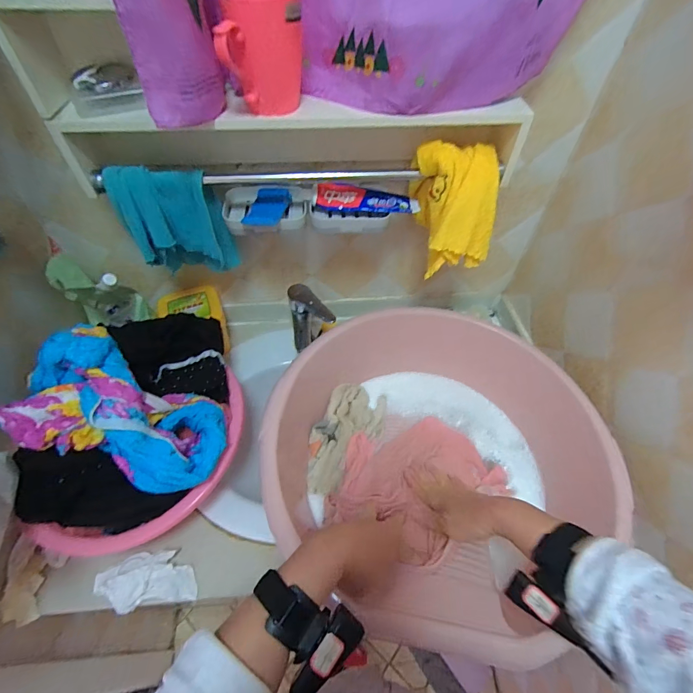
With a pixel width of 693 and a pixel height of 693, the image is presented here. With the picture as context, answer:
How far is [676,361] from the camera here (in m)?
0.46

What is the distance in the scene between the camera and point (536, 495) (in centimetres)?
57.5

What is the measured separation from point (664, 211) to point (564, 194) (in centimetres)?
20.2

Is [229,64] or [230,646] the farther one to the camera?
[229,64]

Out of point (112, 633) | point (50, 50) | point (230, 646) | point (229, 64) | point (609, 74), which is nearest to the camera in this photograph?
point (230, 646)

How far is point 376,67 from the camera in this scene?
430 mm

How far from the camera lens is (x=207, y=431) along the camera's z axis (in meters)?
0.53

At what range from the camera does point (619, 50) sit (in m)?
0.50

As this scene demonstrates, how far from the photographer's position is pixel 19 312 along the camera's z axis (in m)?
0.62

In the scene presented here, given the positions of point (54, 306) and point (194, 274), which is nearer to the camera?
point (54, 306)

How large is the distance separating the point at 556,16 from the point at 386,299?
52.7 centimetres

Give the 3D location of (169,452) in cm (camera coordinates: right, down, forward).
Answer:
(-22.3, 13.3, 46.6)

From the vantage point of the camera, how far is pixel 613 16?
1.568 ft

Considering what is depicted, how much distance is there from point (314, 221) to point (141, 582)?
573 mm

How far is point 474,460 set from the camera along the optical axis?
0.59 m

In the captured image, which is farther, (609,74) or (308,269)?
(308,269)

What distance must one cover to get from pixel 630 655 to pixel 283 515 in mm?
330

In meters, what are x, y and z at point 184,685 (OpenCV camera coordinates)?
(-0.113, 0.237, 0.260)

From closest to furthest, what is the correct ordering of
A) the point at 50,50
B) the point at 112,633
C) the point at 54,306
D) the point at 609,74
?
the point at 50,50 → the point at 609,74 → the point at 54,306 → the point at 112,633

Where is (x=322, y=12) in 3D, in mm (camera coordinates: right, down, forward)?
(-28, -396, 441)

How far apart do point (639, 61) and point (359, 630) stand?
2.389 ft

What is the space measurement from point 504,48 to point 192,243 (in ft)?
1.59

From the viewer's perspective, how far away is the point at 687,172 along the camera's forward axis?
43.0cm
